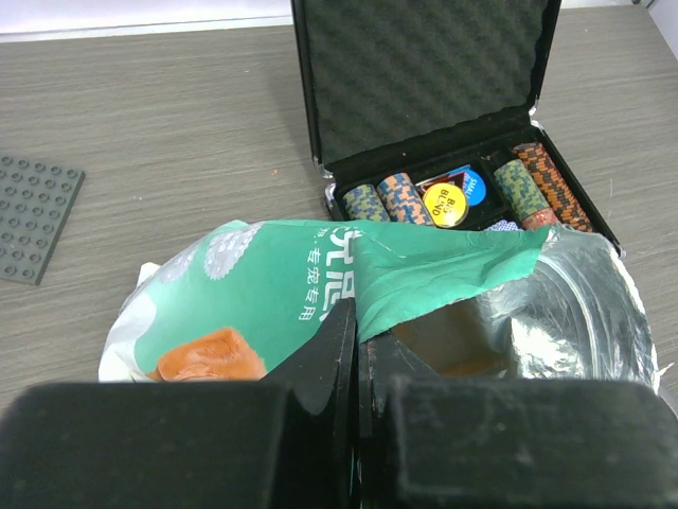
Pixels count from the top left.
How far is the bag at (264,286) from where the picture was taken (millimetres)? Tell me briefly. About 186 millimeters.
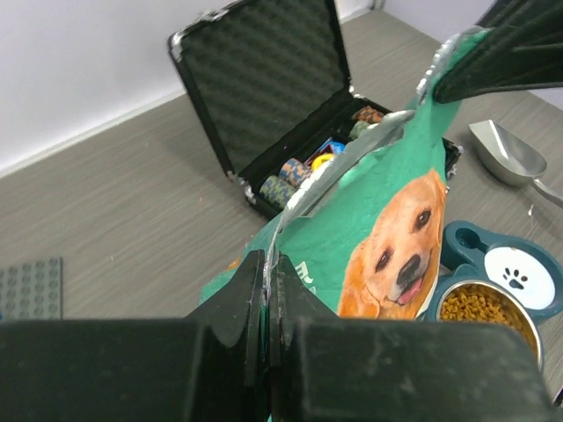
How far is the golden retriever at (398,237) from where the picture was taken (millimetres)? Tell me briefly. About 214 millimeters.
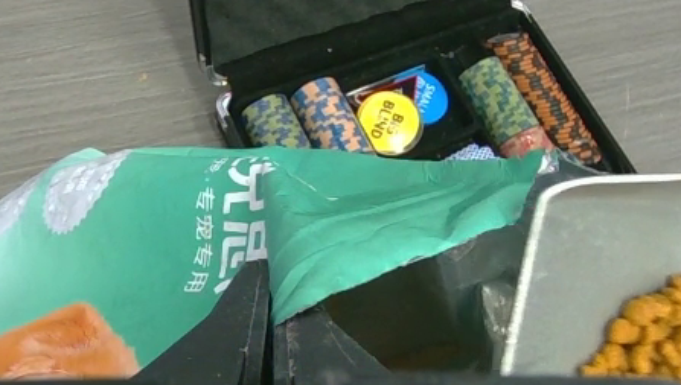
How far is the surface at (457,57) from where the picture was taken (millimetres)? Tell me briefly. About 578 millimeters.
